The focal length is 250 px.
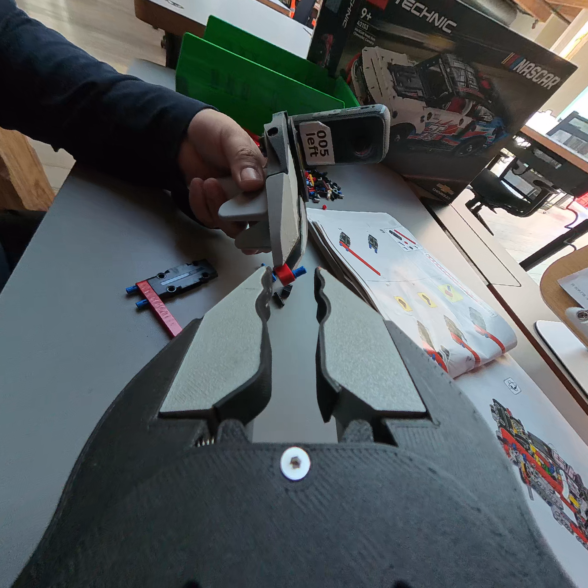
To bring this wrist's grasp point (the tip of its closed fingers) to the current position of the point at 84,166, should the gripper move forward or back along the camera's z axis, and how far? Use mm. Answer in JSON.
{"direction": "forward", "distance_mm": 115}

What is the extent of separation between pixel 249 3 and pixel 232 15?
558 millimetres

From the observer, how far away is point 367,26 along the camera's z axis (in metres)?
0.475

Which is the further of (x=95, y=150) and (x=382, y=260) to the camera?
(x=382, y=260)

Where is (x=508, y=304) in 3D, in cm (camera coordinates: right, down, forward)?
(35.0, 1.8, 40.3)

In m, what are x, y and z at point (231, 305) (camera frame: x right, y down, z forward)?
(-0.026, 0.005, 0.101)

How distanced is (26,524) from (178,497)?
0.484 ft

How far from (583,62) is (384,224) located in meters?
6.977

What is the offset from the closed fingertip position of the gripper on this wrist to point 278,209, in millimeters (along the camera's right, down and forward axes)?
(-10, -40, 4)

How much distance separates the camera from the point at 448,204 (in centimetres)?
59.6

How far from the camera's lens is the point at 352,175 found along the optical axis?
19.81 inches

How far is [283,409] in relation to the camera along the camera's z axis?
0.189 m

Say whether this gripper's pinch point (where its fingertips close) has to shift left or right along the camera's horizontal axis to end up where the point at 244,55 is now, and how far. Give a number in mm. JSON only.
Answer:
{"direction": "left", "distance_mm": 100}

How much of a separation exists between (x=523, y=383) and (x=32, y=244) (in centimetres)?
51.0

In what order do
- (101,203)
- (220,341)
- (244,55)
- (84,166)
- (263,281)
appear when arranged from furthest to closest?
1. (244,55)
2. (84,166)
3. (101,203)
4. (263,281)
5. (220,341)

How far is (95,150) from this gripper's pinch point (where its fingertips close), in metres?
0.258

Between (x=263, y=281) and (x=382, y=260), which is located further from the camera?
(x=382, y=260)

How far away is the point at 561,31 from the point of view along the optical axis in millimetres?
4579

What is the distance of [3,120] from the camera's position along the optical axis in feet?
0.799

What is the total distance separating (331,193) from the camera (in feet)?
1.349

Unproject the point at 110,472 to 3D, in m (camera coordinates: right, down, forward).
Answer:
(-0.038, 0.037, 0.052)

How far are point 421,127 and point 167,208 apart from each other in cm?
55.8

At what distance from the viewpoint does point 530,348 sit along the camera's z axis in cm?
34.9

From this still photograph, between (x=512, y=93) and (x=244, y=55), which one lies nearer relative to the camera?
(x=512, y=93)

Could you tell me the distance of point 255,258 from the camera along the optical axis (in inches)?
10.81

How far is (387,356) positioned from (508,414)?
0.277 meters

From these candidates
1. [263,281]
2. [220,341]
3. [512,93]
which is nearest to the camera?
[220,341]
